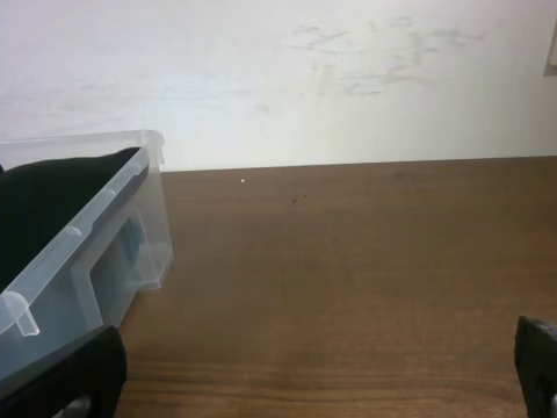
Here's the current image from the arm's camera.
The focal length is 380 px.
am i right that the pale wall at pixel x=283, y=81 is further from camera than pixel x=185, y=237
yes

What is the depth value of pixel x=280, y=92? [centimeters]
around 57.3 cm

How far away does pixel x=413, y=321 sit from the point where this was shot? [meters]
around 0.313 m

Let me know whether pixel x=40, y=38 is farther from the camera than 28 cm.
yes

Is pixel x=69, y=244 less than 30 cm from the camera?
yes

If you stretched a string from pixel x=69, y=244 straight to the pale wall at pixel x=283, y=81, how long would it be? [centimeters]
around 42.0 cm

